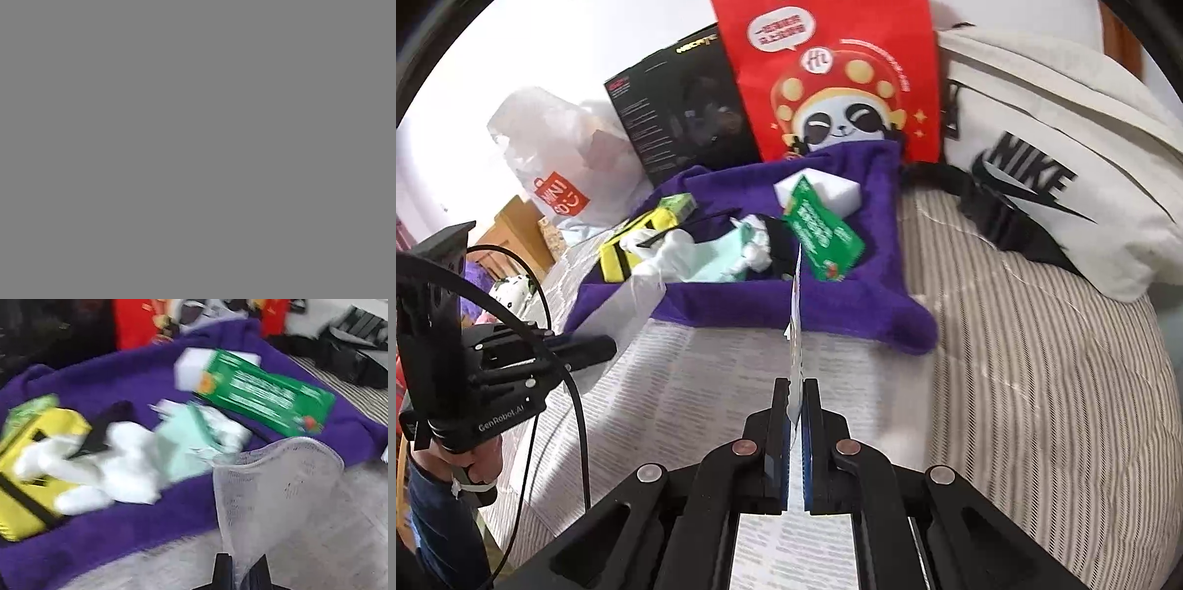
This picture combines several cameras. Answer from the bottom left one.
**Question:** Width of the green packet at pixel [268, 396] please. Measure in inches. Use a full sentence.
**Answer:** The physical width of the green packet at pixel [268, 396] comes out to 1.9 in.

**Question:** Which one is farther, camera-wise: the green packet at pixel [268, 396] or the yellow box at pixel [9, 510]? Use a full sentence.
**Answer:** In terms of distance to the camera, between the green packet at pixel [268, 396] and the yellow box at pixel [9, 510] the larger belongs to the green packet.

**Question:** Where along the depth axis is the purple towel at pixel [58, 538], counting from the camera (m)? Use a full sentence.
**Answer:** In this image, the depth of the purple towel at pixel [58, 538] is roughly 0.152 m.

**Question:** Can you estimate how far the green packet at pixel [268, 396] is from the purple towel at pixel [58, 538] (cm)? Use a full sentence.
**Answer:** The distance of the purple towel at pixel [58, 538] from the green packet at pixel [268, 396] is about 20.9 cm.

